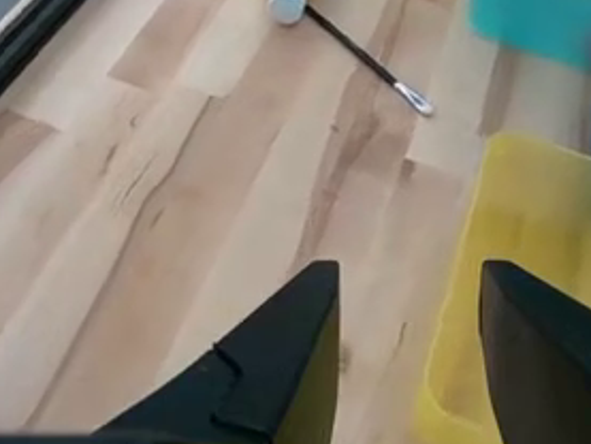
Input: Is the spot at 158,274 nearer the camera than the spot at 402,60 is? Return a boolean.
Output: true
Input: Is the spot at 261,58 nearer the camera than the spot at 432,336 is? Return a boolean.
Output: false
Input: Is the spot at 504,11 nearer the camera than the spot at 536,242 is? Return a boolean.
Output: false
Input: Estimate how far from the lens the spot at 295,73 is. Give it in millimeters. Leave out the unit.
Output: 513
